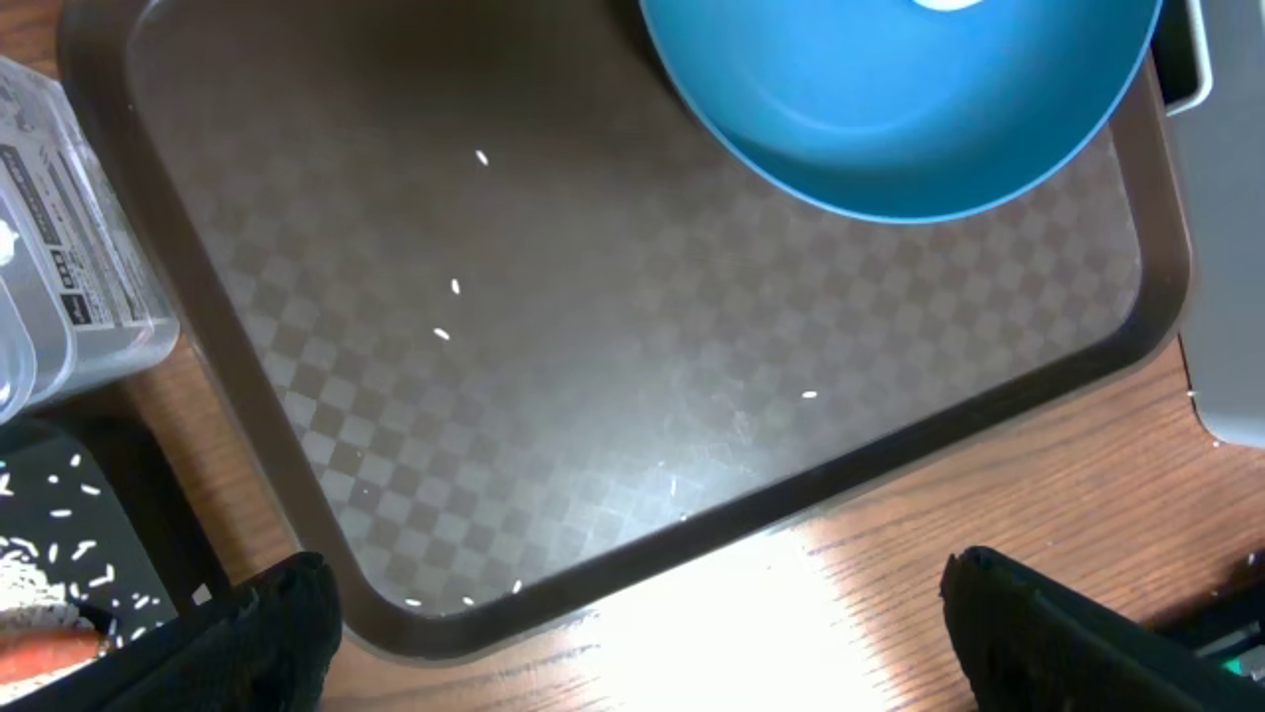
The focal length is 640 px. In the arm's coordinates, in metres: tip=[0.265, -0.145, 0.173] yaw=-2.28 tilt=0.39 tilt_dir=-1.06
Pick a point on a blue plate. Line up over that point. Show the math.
Blue plate: pixel (906, 109)
Going straight down, the gripper lands at: (574, 398)
Gap right in the image: about 0.142 m
Gap up in the image: about 0.126 m
Image right, in the arm's axes = (cos(yaw), sin(yaw)) = (cos(-2.28), sin(-2.28)) = (-0.651, -0.759)
Image up, in the arm's axes = (-sin(yaw), cos(yaw)) = (0.759, -0.651)
Move = gap right * image right + gap up * image up = 0.142 * (-0.651, -0.759) + 0.126 * (0.759, -0.651) = (0.003, -0.190) m
Target = tip + move = (0.265, -0.145) + (0.003, -0.190) = (0.268, -0.335) m
Distance to move = sqrt(0.003^2 + (-0.190)^2) = 0.190 m
Lined up already (within 0.02 m)? 0.190 >= 0.02, so no
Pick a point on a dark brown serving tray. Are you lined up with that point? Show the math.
Dark brown serving tray: pixel (568, 356)
Going straight down, the gripper lands at: (574, 398)
Gap right in the image: about -0.003 m
Gap up in the image: about 0.019 m
Image right, in the arm's axes = (cos(yaw), sin(yaw)) = (cos(-2.28), sin(-2.28)) = (-0.651, -0.759)
Image up, in the arm's axes = (-sin(yaw), cos(yaw)) = (0.759, -0.651)
Move = gap right * image right + gap up * image up = -0.003 * (-0.651, -0.759) + 0.019 * (0.759, -0.651) = (0.016, -0.010) m
Target = tip + move = (0.265, -0.145) + (0.016, -0.010) = (0.281, -0.155) m
Distance to move = sqrt(0.016^2 + (-0.010)^2) = 0.019 m
Lined up (within 0.02 m)? 0.019 < 0.02, so yes
